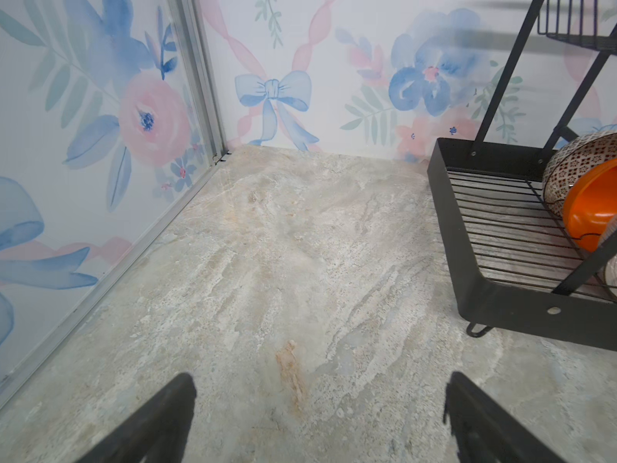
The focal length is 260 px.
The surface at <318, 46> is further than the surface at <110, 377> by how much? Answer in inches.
From the camera, the surface at <318, 46> is more distant than the surface at <110, 377> by 8.3 inches.

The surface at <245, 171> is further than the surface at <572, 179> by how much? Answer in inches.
From the camera, the surface at <245, 171> is more distant than the surface at <572, 179> by 6.1 inches.

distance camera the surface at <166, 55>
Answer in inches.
The surface at <166, 55> lies at roughly 16.4 inches from the camera.

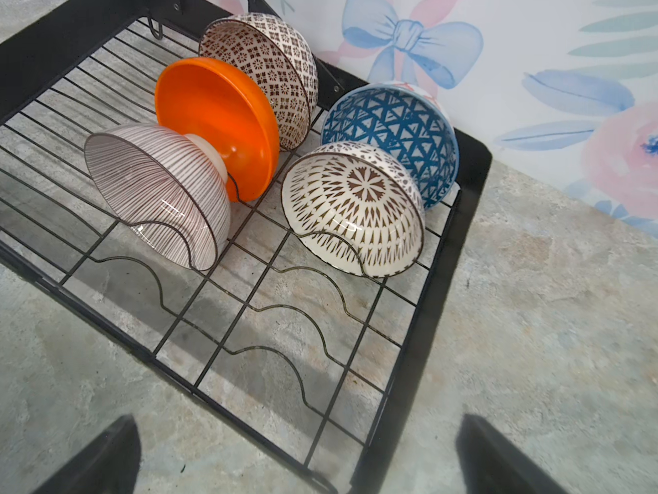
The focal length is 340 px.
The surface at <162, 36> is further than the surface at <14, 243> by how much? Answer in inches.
From the camera, the surface at <162, 36> is more distant than the surface at <14, 243> by 4.5 inches.

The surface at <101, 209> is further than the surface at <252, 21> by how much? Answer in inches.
From the camera, the surface at <101, 209> is more distant than the surface at <252, 21> by 1.8 inches.

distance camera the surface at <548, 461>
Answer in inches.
The surface at <548, 461> lies at roughly 11.1 inches from the camera.

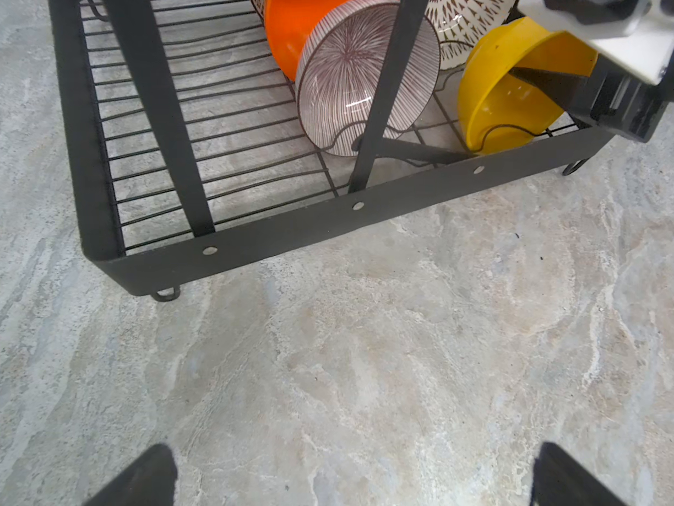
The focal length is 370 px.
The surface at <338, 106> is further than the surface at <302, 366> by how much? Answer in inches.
From the camera, the surface at <338, 106> is more distant than the surface at <302, 366> by 2.4 inches.

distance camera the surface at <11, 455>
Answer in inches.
The surface at <11, 455> lies at roughly 8.8 inches from the camera.

